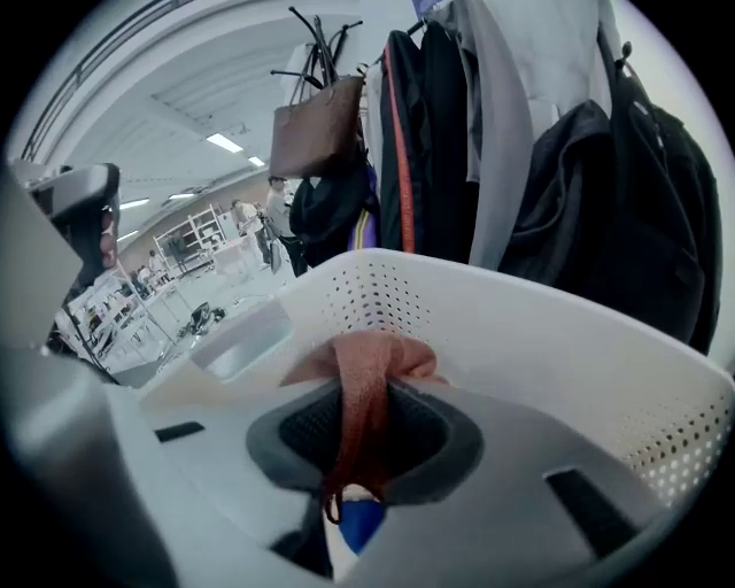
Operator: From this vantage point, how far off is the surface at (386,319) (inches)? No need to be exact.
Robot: Roughly 7 in.
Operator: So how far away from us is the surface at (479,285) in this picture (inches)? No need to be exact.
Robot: About 4 in.
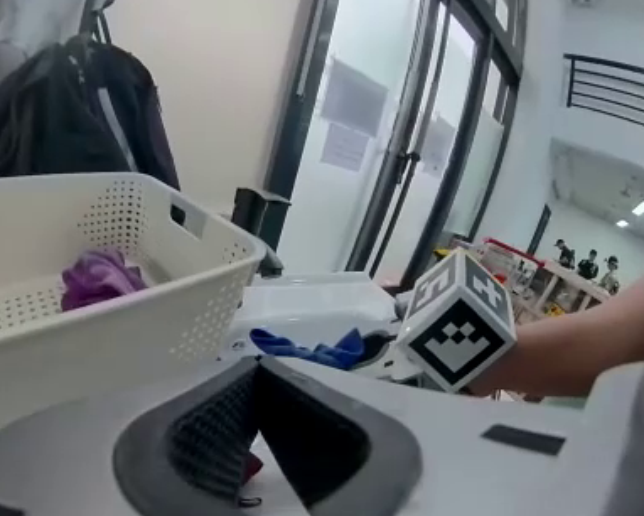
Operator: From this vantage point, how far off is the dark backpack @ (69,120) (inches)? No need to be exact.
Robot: Roughly 9 in.
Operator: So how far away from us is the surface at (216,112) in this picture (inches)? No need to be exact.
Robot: About 35 in.
